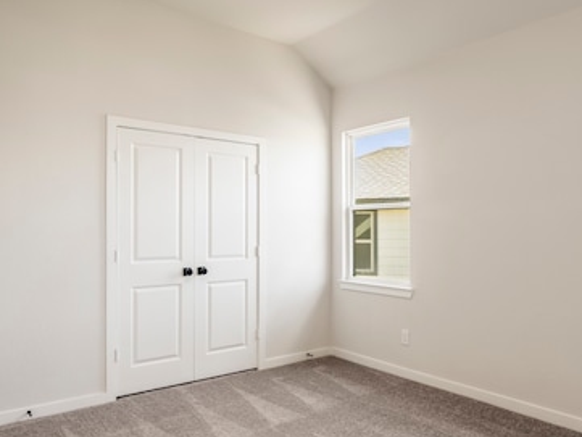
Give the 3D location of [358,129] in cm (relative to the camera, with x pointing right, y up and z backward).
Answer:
(67, 86, -477)

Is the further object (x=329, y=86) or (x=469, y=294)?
(x=329, y=86)

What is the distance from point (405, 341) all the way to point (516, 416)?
113 centimetres

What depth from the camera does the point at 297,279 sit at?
4.79 metres

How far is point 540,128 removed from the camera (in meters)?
3.21

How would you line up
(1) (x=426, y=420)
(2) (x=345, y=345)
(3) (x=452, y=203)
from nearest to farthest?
1. (1) (x=426, y=420)
2. (3) (x=452, y=203)
3. (2) (x=345, y=345)

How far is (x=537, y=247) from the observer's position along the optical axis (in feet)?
10.6

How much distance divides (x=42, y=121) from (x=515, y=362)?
3.67 meters

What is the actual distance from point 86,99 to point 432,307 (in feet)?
10.1

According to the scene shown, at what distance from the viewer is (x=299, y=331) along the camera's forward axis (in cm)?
478

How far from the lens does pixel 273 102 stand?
4.66 m

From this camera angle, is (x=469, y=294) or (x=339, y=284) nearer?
(x=469, y=294)

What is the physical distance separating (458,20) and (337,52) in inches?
50.0

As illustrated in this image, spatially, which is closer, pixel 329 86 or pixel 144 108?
pixel 144 108

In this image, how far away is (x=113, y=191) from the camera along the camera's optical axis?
3.81 meters

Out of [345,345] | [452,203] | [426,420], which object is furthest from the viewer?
[345,345]

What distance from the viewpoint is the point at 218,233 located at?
14.2ft

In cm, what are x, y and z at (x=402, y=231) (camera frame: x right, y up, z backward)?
(102, -12, -439)

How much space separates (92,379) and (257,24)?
10.2ft

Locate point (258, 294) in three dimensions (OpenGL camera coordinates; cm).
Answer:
(-28, -69, -454)

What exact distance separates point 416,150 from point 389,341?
1.69 meters

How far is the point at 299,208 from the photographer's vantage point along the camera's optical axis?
4821 mm

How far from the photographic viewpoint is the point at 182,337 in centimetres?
413
